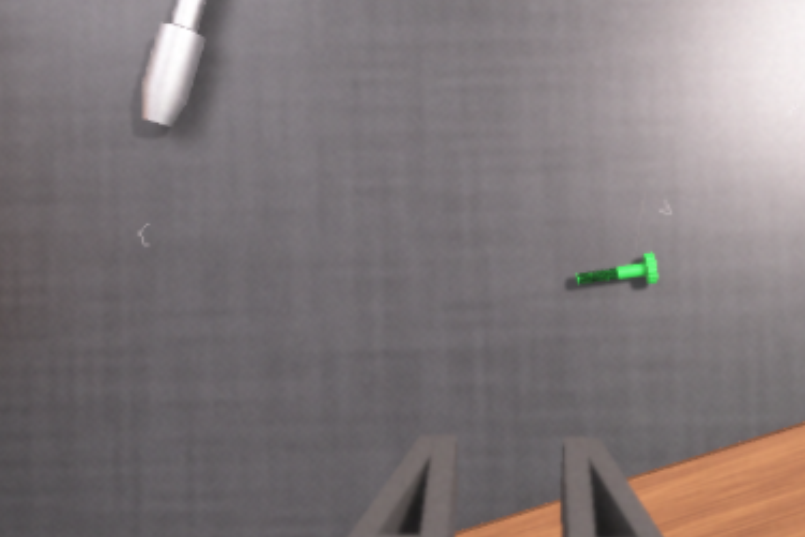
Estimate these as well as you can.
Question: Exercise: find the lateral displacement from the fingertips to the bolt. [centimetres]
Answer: right: 2.5

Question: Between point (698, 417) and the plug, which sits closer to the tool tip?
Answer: point (698, 417)

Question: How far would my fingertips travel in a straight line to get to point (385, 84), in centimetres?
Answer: 11.7

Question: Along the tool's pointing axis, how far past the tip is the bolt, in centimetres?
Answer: 8.2

